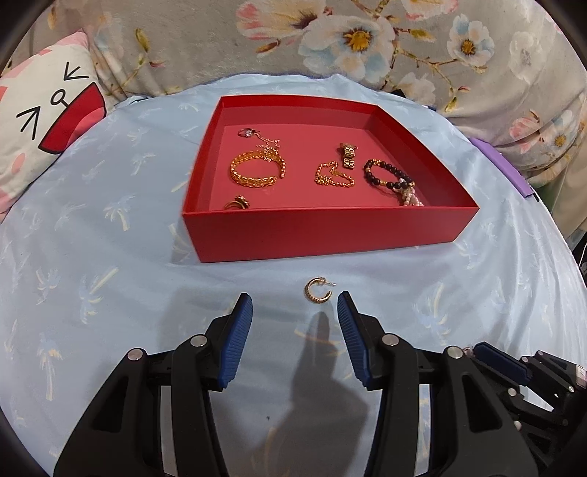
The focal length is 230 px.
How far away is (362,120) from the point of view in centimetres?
31.8

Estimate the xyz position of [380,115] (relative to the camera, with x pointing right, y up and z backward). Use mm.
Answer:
(134, 190, -292)

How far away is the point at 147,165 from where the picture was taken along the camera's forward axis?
222 mm

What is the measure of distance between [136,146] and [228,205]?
209 millimetres

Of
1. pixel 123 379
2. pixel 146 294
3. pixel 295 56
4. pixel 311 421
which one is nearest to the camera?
pixel 123 379

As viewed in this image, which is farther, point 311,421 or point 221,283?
point 221,283

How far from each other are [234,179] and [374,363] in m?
0.195

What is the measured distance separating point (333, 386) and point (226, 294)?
87 millimetres

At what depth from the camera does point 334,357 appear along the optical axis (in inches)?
4.72

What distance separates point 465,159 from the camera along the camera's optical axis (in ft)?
1.137

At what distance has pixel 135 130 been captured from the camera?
10.60 inches

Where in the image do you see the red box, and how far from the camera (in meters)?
[330,230], 0.144 meters

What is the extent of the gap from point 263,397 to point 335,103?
14.01 inches

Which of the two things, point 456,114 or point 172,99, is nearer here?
point 172,99

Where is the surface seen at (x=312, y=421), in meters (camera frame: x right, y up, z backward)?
(0.010, -0.101, -0.094)

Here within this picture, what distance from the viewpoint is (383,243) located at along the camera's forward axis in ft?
0.551

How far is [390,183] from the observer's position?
0.216m

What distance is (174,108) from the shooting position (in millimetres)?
312
